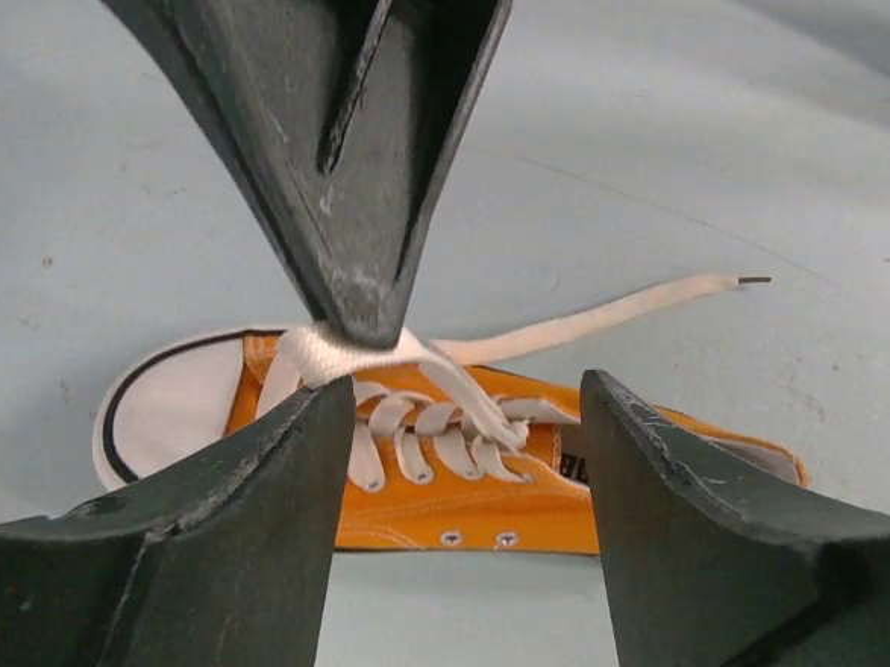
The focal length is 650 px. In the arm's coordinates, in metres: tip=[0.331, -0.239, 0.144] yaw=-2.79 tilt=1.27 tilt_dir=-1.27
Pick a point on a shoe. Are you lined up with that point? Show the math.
Shoe: at (467, 455)
Going straight down, the gripper lands at: (426, 440)
Offset right in the picture ~ 0.013 m
Offset up in the picture ~ -0.005 m
Picture right, in the arm's axes = (cos(yaw), sin(yaw)) = (cos(-2.79), sin(-2.79)) = (-0.939, -0.344)
Picture up, in the arm's axes = (-sin(yaw), cos(yaw)) = (0.344, -0.939)
Move = offset right * picture right + offset up * picture up = 0.013 * (-0.939, -0.344) + (-0.005) * (0.344, -0.939) = (-0.014, 0.000) m
Target = tip + move = (0.331, -0.239) + (-0.014, 0.000) = (0.317, -0.239) m
Distance to move = sqrt((-0.014)**2 + 0.000**2) = 0.014 m
Lined up (within 0.02 m)? 0.014 < 0.02, so yes
